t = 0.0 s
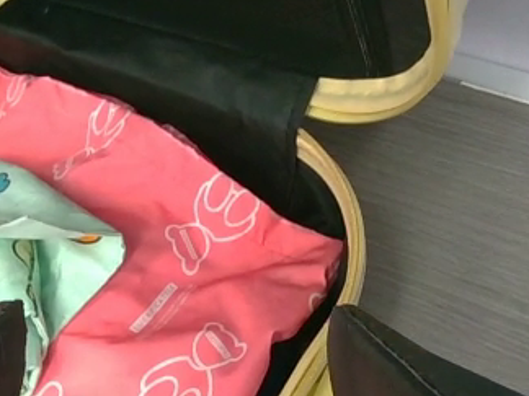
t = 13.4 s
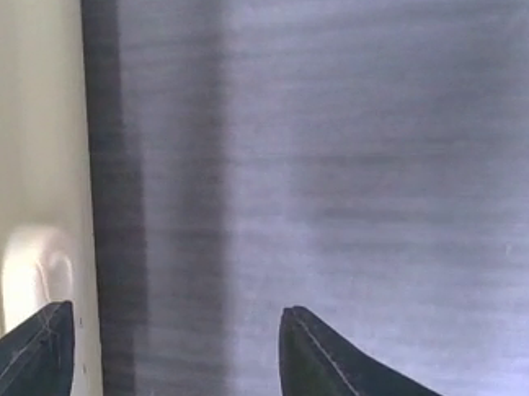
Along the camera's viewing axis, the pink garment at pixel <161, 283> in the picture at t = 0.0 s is 370 mm out.
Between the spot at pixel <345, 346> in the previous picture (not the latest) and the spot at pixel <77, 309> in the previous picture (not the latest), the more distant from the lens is the spot at pixel <77, 309> in the previous picture (not the latest).
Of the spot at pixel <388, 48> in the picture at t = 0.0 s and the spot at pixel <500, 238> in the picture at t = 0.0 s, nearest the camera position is the spot at pixel <388, 48> in the picture at t = 0.0 s.
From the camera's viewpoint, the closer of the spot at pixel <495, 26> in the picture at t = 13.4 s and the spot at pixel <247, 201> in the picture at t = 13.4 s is the spot at pixel <495, 26> in the picture at t = 13.4 s.
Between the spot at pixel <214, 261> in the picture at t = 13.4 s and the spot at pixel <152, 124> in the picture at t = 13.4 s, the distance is 60 mm.
